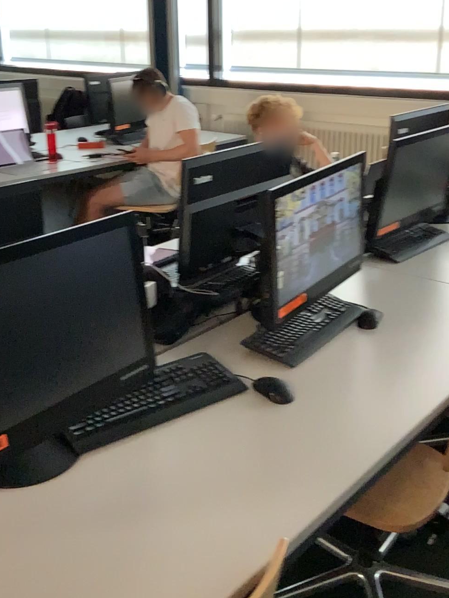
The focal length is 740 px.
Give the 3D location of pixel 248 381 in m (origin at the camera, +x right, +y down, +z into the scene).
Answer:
(0.06, 0.20, 1.83)

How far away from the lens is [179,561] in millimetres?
1251

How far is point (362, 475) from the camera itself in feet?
5.02

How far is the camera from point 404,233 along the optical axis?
2890 millimetres

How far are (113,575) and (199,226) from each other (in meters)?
1.23

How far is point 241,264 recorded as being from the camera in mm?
1996

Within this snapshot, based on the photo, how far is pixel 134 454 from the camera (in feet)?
5.07

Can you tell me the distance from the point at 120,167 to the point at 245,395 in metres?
3.28

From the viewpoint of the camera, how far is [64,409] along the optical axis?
1.56 meters

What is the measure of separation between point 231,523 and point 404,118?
1981 mm

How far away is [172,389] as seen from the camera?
1769mm

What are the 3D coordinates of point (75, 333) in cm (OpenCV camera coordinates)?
(-30, 7, 151)

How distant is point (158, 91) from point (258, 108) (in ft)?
6.72

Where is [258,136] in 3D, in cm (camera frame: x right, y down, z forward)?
(12, -58, 260)

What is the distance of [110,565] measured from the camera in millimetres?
1242

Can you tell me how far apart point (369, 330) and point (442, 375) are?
31 cm

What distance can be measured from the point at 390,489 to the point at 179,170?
1102mm

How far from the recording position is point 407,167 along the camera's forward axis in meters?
2.68
